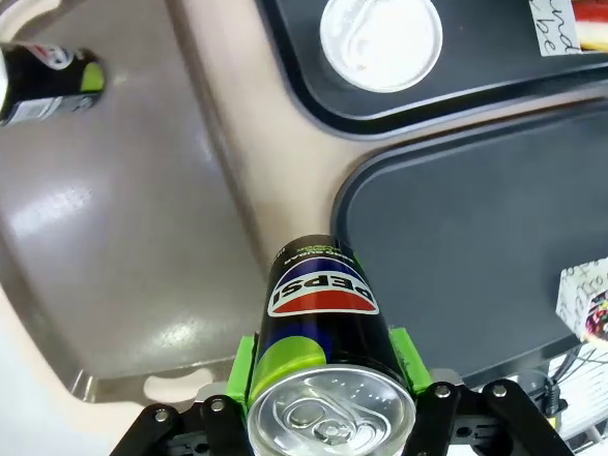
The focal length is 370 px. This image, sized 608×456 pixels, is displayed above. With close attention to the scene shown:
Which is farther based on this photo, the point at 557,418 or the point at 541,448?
the point at 557,418

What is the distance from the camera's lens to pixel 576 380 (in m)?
0.577

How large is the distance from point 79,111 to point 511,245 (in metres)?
0.388

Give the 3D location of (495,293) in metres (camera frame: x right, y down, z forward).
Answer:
(0.182, 0.060, 0.320)

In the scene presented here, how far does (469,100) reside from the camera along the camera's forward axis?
10.18 inches

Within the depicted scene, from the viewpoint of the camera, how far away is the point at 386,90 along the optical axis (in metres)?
0.148

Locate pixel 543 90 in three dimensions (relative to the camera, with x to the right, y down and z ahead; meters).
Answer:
(0.196, -0.118, 0.252)

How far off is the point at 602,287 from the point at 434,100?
0.777 feet

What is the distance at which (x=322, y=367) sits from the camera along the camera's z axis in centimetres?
9.6

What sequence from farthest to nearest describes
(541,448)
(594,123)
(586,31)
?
(594,123) > (586,31) > (541,448)

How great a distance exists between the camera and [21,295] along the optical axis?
308mm

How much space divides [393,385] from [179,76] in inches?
9.85

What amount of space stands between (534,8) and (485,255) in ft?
0.726

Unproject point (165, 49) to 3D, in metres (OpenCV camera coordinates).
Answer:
(-0.103, -0.134, 0.244)

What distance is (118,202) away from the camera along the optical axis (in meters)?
0.286

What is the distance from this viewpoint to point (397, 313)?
12.87 inches

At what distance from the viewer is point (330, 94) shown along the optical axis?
260 millimetres

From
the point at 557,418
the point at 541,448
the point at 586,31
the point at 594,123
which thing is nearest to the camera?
the point at 541,448

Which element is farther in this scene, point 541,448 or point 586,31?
point 586,31

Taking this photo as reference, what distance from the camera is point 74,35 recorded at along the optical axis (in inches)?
9.24

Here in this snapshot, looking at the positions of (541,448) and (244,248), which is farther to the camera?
(244,248)

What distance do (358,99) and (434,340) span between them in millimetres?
236

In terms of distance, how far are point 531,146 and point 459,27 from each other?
0.115m
